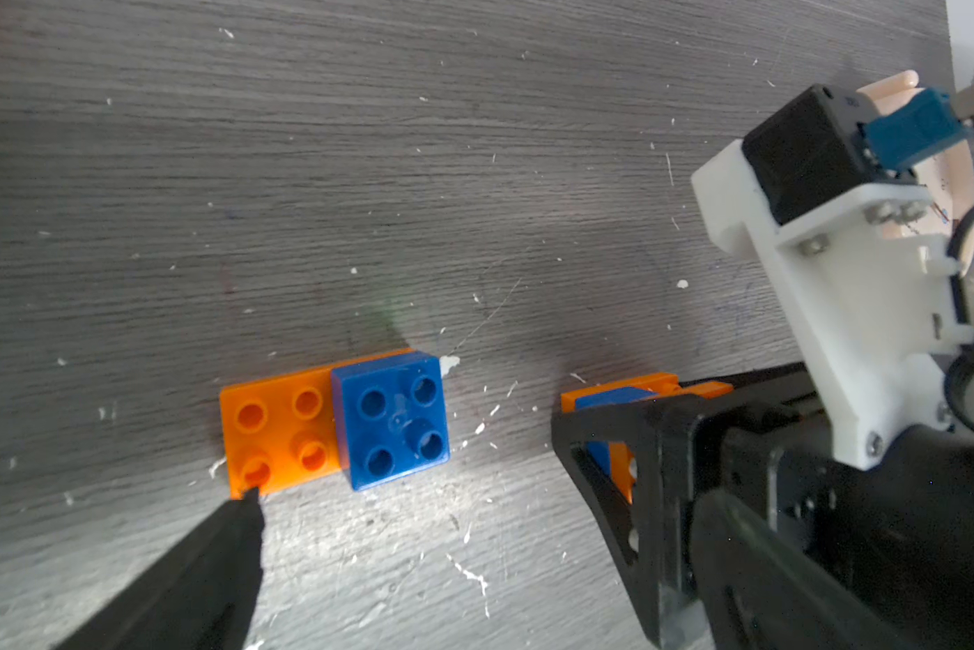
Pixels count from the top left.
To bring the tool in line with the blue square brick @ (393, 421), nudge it left.
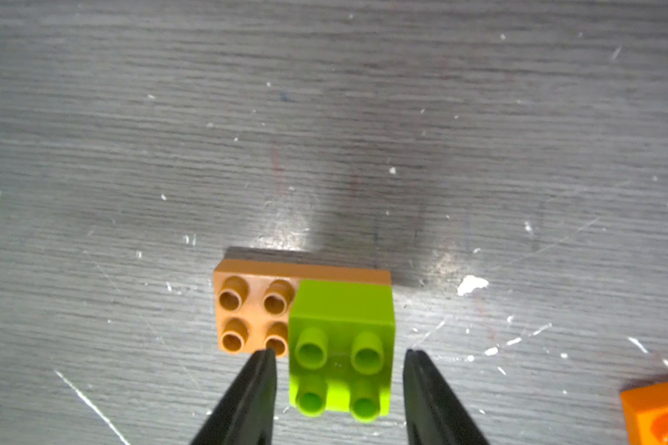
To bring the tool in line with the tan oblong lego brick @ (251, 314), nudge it left.
